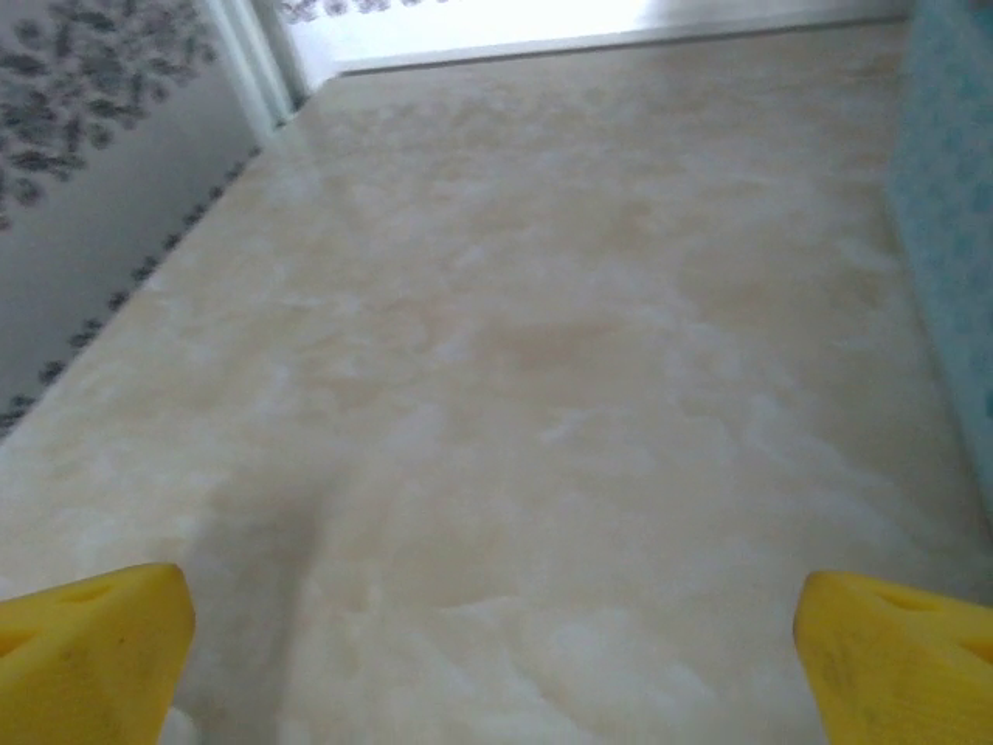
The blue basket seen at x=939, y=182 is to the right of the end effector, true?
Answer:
yes
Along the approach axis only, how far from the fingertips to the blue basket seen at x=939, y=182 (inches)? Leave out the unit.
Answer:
4.7
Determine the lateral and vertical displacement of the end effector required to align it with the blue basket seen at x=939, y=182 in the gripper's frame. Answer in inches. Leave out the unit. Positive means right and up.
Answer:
[5.3, 1.8]
